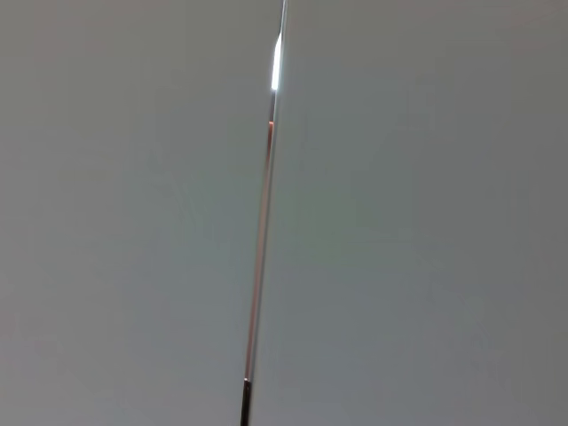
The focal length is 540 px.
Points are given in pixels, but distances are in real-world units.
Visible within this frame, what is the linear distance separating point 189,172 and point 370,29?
0.596ft

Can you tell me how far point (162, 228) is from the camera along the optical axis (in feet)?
1.211

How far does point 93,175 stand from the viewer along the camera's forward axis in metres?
0.373

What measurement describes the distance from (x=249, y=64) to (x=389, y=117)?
11.3 cm

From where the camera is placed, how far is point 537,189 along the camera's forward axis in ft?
1.373

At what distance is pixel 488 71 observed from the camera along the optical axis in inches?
16.96

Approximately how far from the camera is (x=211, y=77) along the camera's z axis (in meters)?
0.401

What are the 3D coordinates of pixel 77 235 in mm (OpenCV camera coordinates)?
(-141, 14, 360)

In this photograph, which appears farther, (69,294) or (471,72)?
(471,72)

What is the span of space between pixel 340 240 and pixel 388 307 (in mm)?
58

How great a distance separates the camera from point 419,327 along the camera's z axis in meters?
0.381

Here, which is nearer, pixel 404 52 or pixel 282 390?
pixel 282 390

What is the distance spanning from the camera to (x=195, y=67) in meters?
0.401

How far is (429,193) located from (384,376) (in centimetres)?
13.6

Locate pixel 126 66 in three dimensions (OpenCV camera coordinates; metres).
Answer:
(-0.120, -0.109, 0.397)

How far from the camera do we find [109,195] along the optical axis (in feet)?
1.215

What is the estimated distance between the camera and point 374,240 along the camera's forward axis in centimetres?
38.9

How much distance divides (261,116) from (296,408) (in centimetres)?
20.6

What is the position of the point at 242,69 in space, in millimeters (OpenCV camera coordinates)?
(-36, -109, 405)

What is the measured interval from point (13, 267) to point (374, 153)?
26.0 centimetres
